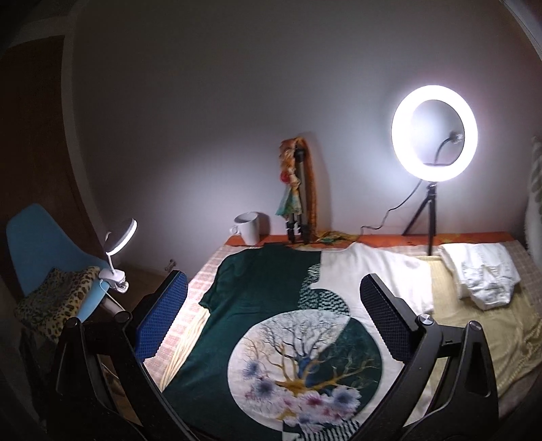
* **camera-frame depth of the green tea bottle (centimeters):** no green tea bottle visible
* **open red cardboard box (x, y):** can't see any open red cardboard box
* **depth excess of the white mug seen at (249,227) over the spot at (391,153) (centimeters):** 19.0
